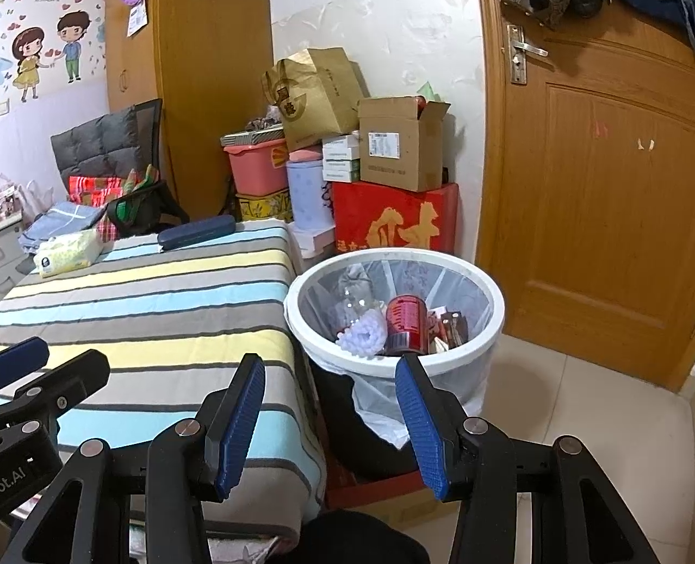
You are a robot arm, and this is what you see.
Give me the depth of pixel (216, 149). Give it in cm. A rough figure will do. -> It's 116 cm away.
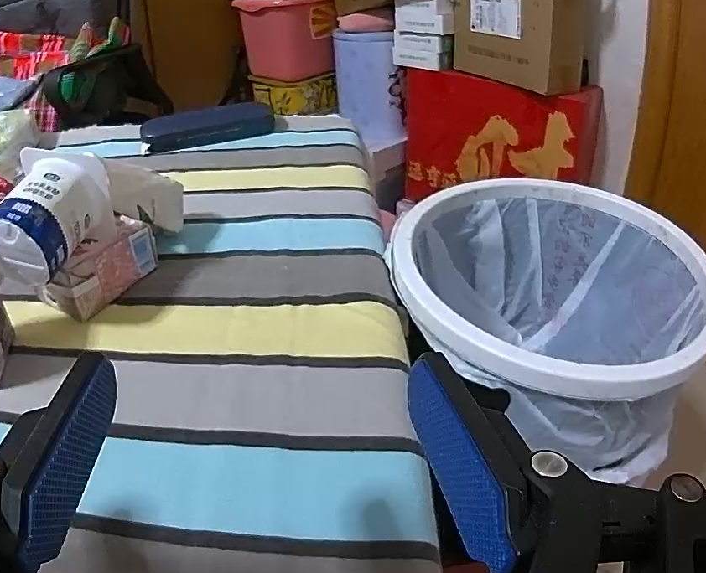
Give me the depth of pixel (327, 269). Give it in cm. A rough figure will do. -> It's 32 cm away.
